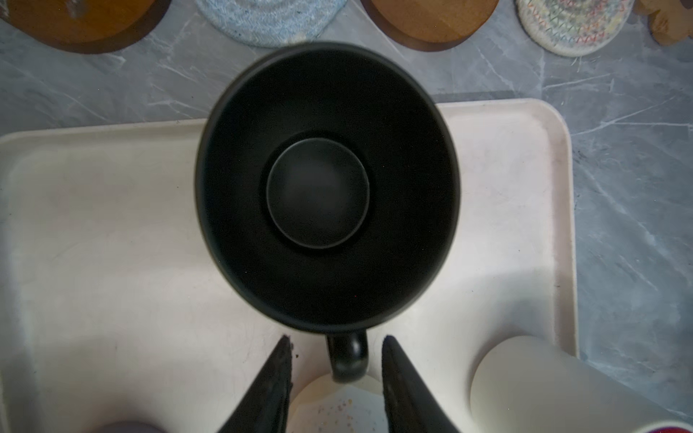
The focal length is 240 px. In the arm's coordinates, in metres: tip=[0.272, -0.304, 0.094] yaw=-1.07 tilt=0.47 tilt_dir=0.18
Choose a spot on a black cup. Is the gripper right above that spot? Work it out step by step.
Black cup: pixel (328, 176)
Spot straight below the gripper: (335, 352)
Error right in the picture ≈ 0.007 m (measured parallel to the ground, though from here the point appears left of the landing spot)
Error up in the picture ≈ 0.073 m
Picture right, in the arm's axes = (cos(yaw), sin(yaw)) = (cos(-1.07), sin(-1.07)) = (0.480, -0.877)
Picture up, in the arm's axes = (-sin(yaw), cos(yaw)) = (0.877, 0.480)
Move = error right * picture right + error up * picture up = 0.007 * (0.480, -0.877) + 0.073 * (0.877, 0.480) = (0.067, 0.029) m
Goal = tip + move = (0.272, -0.304) + (0.067, 0.029) = (0.339, -0.275) m
Length of the move = sqrt(0.067^2 + 0.029^2) = 0.073 m
Lined up (within 0.02 m)? 0.073 >= 0.02, so no
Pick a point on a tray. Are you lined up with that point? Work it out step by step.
Tray: pixel (131, 337)
Spot straight below the gripper: (335, 352)
Error right in the picture ≈ -0.120 m
Error up in the picture ≈ -0.024 m (measured parallel to the ground, though from here the point appears above the landing spot)
Picture right, in the arm's axes = (cos(yaw), sin(yaw)) = (cos(-1.07), sin(-1.07)) = (0.480, -0.877)
Picture up, in the arm's axes = (-sin(yaw), cos(yaw)) = (0.877, 0.480)
Move = error right * picture right + error up * picture up = -0.120 * (0.480, -0.877) + (-0.024) * (0.877, 0.480) = (-0.079, 0.094) m
Goal = tip + move = (0.272, -0.304) + (-0.079, 0.094) = (0.193, -0.210) m
Length of the move = sqrt((-0.079)^2 + 0.094^2) = 0.123 m
Lined up (within 0.02 m)? 0.123 >= 0.02, so no
